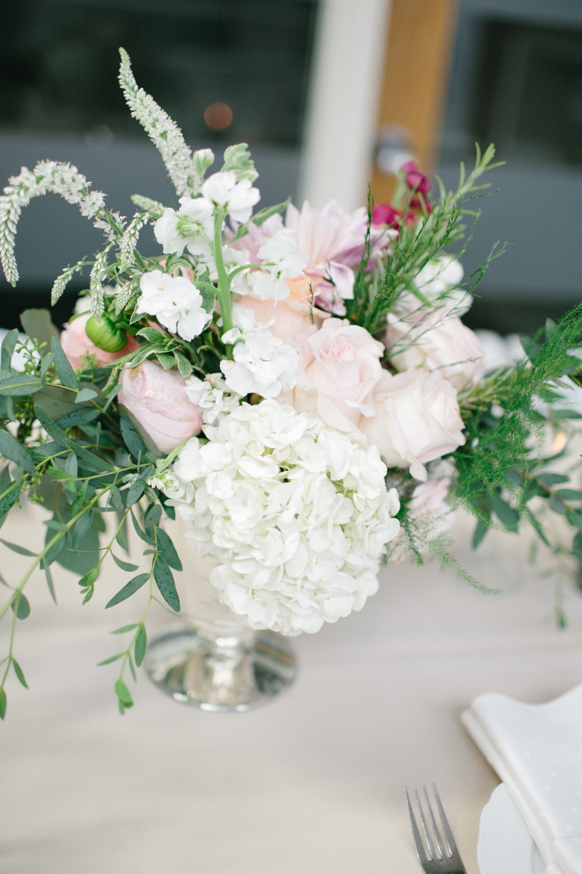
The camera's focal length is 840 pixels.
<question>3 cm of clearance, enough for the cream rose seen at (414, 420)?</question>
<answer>No</answer>
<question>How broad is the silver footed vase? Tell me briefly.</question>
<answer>10.2 cm</answer>
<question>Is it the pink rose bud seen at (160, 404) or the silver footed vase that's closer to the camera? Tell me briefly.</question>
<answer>The pink rose bud is closest.</answer>
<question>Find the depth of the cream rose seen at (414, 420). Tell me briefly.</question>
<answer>That's 52.9 cm.</answer>
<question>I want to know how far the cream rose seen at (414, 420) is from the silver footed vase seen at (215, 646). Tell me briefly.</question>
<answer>Approximately 25.5 cm.</answer>
